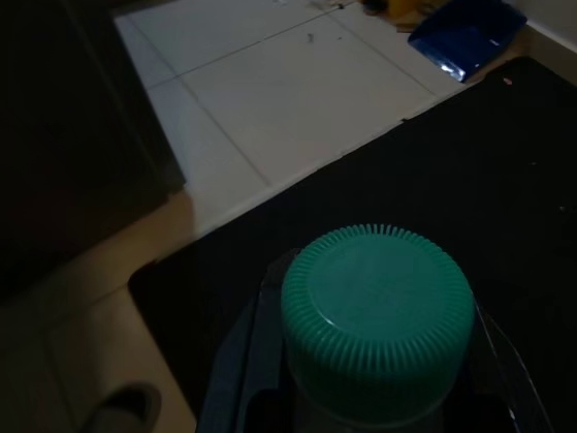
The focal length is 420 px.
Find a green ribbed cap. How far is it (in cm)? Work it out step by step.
Position in the image: (379, 310)
Endpoints: (283, 325), (471, 325)
Apparent size = 471 − 283 = 188 px
True size ≈ 2.9 cm
Distance from the camera = focal length × true size / apparent size = 420 × 2.9 / 188 = 6.5 cm
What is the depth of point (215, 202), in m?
1.033
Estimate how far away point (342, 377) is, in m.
0.062
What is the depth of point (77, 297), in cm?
90.9
